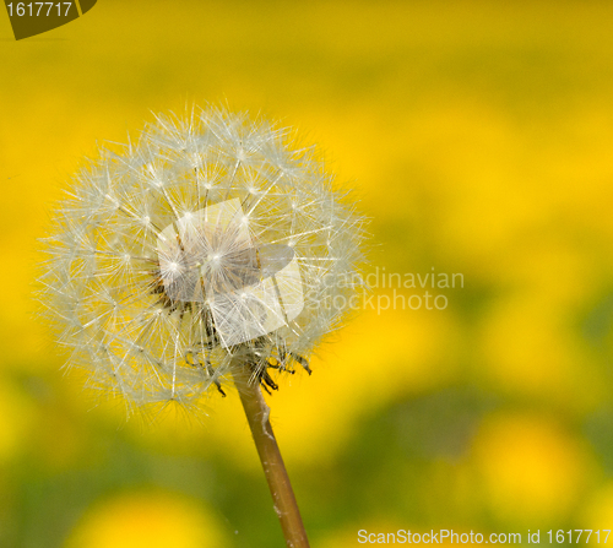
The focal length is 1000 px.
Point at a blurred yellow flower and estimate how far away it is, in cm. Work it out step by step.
Pixel: (529, 468)
Endpoints: (482, 426), (573, 508)
Apparent size = √((573 - 482)² + (508 - 426)²) = 122 px
True size ≈ 3.8 cm
Depth = focal length · true size / apparent size = 1000 · 3.8 / 122 = 31.1 cm
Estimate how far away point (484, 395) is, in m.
0.31
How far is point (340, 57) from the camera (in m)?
0.32
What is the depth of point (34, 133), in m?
0.31
